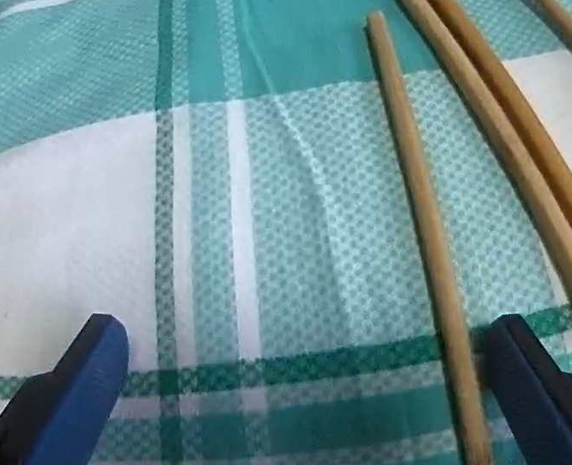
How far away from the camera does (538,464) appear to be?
8.4 cm

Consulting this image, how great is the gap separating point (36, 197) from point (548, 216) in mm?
146

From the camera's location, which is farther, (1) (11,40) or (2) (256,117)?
(1) (11,40)

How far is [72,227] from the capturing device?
0.14 metres

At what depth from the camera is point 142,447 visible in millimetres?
119

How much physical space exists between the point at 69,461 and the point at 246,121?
0.332 ft

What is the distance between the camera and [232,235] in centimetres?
13.6

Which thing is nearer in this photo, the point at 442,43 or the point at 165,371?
the point at 165,371

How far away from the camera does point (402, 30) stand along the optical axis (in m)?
0.15

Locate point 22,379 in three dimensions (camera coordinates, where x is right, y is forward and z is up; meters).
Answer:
(-0.072, 0.129, -0.042)

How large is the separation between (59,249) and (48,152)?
35mm

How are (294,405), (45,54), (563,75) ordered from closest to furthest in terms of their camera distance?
(294,405)
(563,75)
(45,54)

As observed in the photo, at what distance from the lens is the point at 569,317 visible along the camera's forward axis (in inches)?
4.51

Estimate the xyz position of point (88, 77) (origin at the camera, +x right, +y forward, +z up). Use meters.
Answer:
(-0.068, 0.166, 0.051)

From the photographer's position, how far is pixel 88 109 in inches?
6.29

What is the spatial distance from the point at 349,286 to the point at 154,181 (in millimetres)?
62

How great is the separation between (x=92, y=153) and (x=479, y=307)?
11.8 centimetres

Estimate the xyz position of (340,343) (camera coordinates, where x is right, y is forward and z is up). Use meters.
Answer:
(0.013, 0.121, -0.026)

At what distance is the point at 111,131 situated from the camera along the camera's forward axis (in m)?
0.15

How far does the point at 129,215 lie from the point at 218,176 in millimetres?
27

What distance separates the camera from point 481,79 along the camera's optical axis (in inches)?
5.48

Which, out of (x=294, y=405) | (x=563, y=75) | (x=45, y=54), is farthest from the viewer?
(x=45, y=54)
